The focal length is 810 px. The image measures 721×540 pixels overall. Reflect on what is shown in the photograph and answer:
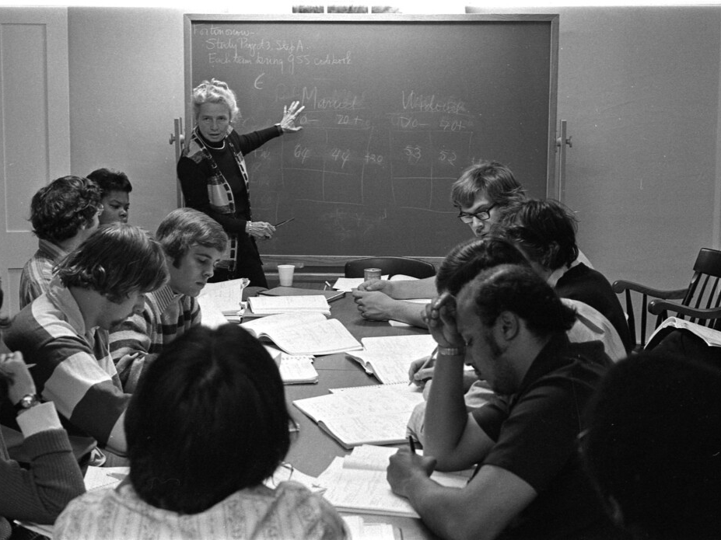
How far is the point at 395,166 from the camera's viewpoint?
4432mm

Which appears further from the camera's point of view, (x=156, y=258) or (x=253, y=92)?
(x=253, y=92)

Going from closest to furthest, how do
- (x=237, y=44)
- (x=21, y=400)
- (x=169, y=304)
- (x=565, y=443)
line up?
(x=565, y=443) < (x=21, y=400) < (x=169, y=304) < (x=237, y=44)

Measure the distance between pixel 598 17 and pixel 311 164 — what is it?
182 cm

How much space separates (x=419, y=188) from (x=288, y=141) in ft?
2.52

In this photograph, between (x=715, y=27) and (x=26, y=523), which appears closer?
(x=26, y=523)

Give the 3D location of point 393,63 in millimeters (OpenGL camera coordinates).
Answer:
(178, 1131, -4409)

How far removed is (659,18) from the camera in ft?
15.0

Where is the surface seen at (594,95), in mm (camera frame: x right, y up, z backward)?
(1334, 993, -4610)

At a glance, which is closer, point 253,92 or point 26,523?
point 26,523

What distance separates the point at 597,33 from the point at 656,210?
1.07 m

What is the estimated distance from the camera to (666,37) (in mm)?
4592

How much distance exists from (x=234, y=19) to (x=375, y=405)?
3.06 meters

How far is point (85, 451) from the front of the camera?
1580 millimetres

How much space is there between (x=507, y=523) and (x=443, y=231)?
11.0ft

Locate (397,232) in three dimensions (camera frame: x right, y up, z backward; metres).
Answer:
(0.20, 0.21, -4.44)

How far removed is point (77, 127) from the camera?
4.61 meters

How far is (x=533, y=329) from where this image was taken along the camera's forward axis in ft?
4.10

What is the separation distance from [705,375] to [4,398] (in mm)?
1070

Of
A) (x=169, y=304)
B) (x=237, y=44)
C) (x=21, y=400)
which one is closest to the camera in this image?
(x=21, y=400)

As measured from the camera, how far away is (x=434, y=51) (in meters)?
4.40

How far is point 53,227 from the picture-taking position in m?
2.54

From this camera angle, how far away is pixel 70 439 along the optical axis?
1.56 m
